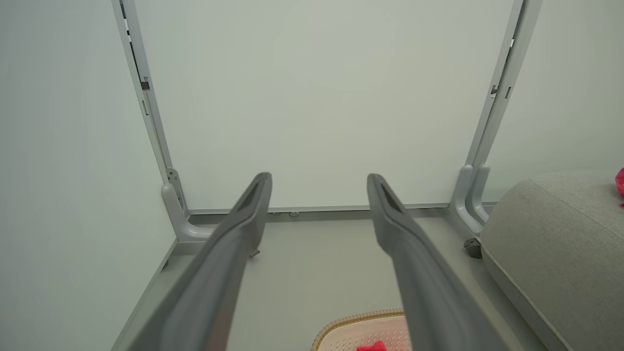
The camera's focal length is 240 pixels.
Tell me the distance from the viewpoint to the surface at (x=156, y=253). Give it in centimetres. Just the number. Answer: 57.6
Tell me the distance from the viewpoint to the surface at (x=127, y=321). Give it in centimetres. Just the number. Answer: 46.9
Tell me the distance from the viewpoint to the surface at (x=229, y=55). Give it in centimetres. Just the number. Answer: 59.7
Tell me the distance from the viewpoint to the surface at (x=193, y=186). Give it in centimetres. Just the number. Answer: 75.9
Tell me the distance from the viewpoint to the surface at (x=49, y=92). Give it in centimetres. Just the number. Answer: 31.5
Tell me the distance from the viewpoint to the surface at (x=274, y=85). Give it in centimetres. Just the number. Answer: 64.0
